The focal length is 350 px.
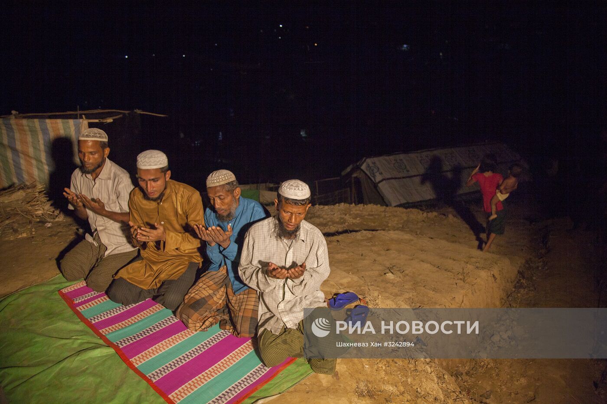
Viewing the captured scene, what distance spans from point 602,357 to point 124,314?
6.12m

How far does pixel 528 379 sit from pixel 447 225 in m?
3.72

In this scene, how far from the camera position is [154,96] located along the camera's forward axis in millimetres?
16516

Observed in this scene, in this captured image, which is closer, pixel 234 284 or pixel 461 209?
pixel 234 284

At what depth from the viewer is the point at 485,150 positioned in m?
13.5

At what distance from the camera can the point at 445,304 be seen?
4.56 m

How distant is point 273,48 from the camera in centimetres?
1773

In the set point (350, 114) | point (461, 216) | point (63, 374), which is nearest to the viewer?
point (63, 374)

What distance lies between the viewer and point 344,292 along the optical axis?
4.31 metres

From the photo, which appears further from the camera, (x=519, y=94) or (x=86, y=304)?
(x=519, y=94)

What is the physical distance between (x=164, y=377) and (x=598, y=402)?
4.99m

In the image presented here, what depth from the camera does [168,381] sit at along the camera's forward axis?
2.88m

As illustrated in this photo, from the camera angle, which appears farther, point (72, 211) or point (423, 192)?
point (423, 192)

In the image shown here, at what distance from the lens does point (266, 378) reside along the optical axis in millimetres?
2941

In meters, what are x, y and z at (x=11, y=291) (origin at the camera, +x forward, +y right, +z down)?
(4.14, -3.44, 1.05)

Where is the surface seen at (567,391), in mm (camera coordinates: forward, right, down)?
(4316, 3229, 2324)

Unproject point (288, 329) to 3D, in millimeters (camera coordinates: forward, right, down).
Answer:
(3100, -128, 1124)

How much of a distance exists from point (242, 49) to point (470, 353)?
1621 cm

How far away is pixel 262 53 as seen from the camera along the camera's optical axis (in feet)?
57.4

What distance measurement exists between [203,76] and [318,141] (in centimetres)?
700

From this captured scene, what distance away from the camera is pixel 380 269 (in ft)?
16.5

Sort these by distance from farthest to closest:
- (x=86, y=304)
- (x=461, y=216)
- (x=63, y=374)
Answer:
(x=461, y=216)
(x=86, y=304)
(x=63, y=374)

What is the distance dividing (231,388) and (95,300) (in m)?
2.03
